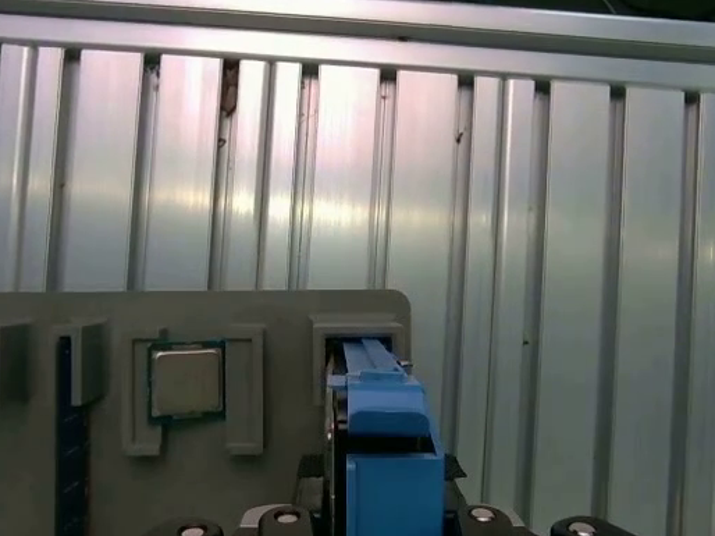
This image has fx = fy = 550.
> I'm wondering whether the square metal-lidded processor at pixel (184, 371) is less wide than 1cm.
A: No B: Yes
A
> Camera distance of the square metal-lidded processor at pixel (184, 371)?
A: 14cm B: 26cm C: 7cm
B
